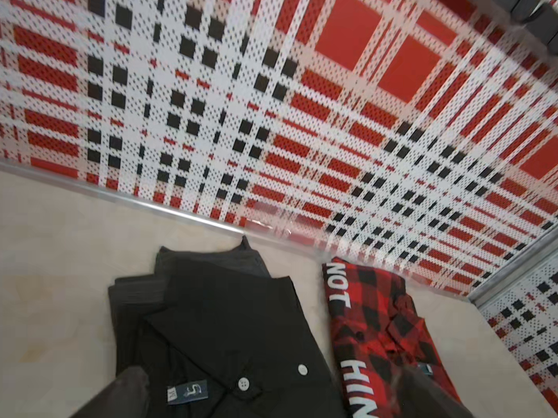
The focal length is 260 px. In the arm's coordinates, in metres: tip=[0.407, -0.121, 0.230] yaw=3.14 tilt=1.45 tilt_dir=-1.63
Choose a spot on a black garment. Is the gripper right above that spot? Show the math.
Black garment: at (227, 329)
Where the gripper would land: below the picture
Gap right in the picture ≈ 0.028 m
Gap up in the picture ≈ 0.152 m
Picture right, in the arm's axes = (cos(yaw), sin(yaw)) = (cos(3.14), sin(3.14)) = (-1.000, 0.002)
Picture up, in the arm's axes = (-sin(yaw), cos(yaw)) = (-0.002, -1.000)
Move = gap right * picture right + gap up * picture up = 0.028 * (-1.000, 0.002) + 0.152 * (-0.002, -1.000) = (-0.028, -0.152) m
New position = tip + move = (0.407, -0.121) + (-0.028, -0.152) = (0.379, -0.273) m
Distance to move = sqrt((-0.028)^2 + (-0.152)^2) = 0.155 m
Lined up (within 0.02 m)? 0.155 >= 0.02, so no
